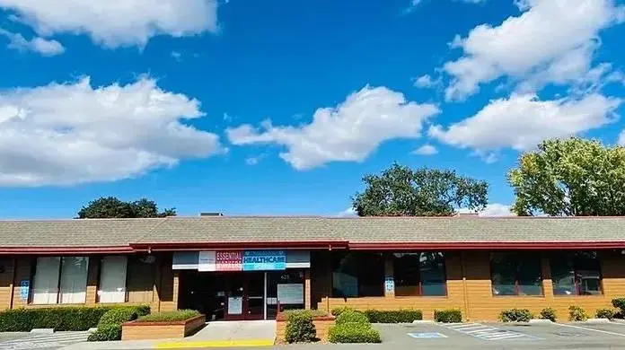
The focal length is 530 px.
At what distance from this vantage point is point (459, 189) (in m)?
61.5

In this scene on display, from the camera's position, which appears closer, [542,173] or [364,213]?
[542,173]

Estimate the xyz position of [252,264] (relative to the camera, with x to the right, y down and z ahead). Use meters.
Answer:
(-2.35, 3.52, 20.94)

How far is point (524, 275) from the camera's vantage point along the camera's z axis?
75.6 feet

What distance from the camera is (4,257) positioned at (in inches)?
856

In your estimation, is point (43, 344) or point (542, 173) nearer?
point (43, 344)

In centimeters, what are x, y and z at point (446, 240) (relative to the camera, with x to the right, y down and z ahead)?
(570, 280, 2258)

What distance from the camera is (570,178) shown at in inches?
1640

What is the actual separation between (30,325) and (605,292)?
23490 millimetres

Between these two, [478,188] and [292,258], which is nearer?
[292,258]

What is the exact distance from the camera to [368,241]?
2241 cm

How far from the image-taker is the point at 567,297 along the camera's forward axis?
22766 mm

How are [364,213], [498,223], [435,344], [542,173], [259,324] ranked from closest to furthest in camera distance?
[435,344], [259,324], [498,223], [542,173], [364,213]

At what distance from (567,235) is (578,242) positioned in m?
1.20

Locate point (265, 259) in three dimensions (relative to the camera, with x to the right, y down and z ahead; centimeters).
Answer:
(-186, 336, 2102)

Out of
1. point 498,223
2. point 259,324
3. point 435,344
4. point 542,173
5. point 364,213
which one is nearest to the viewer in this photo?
point 435,344

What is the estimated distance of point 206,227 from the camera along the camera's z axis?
23375 mm

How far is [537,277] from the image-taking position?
23078 mm

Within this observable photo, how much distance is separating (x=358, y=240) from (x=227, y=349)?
9160 millimetres

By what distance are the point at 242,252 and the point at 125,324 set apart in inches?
216

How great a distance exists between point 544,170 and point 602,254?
2138cm

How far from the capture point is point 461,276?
893 inches

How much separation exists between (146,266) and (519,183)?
34299mm
